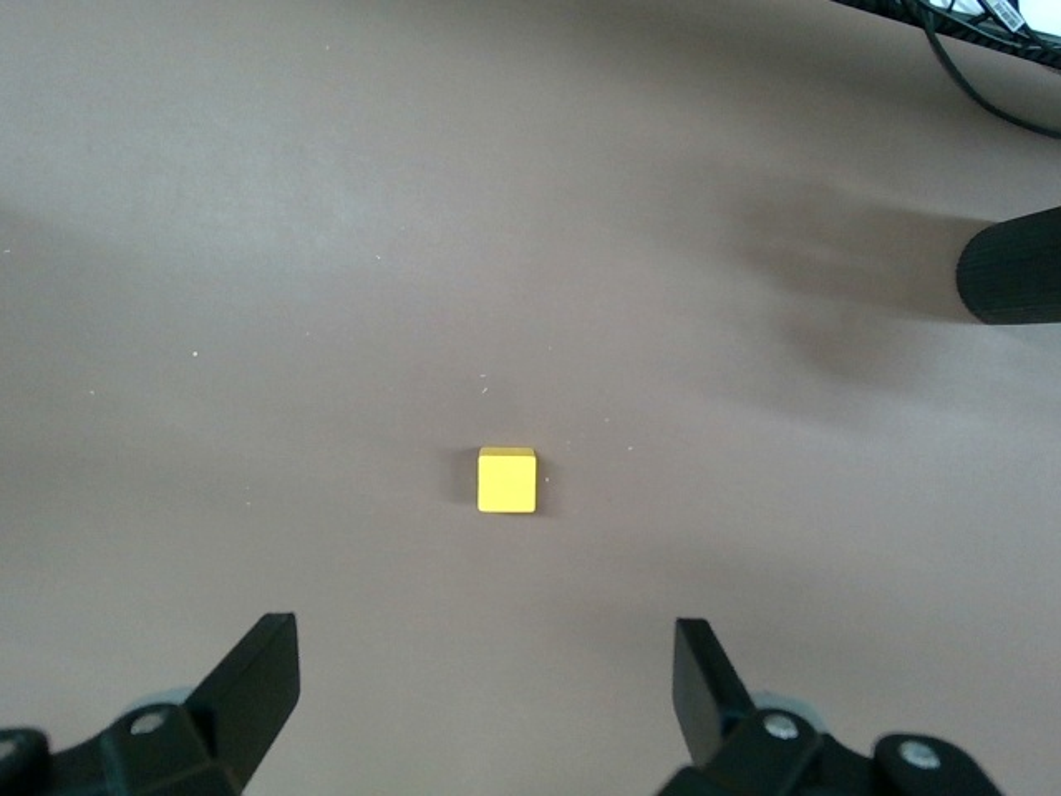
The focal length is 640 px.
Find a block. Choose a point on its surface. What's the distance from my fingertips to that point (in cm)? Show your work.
Where the fingertips would meet: at (492, 634), depth ≈ 16.4 cm
Block: at (506, 471), depth ≈ 55.4 cm
Ahead = object depth − fingertip depth = 55.4 − 16.4 = 39.0 cm
Right of the fingertips ≈ -1.3 cm
Down from the fingertips ≈ 0.2 cm
Total distance = √(ahead² + right² + down²) = √(39.0² + (-1.3)² + 0.2²) = 39.0 cm
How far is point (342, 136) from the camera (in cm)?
58.0
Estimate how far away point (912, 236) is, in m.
0.602
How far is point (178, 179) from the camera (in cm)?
57.8
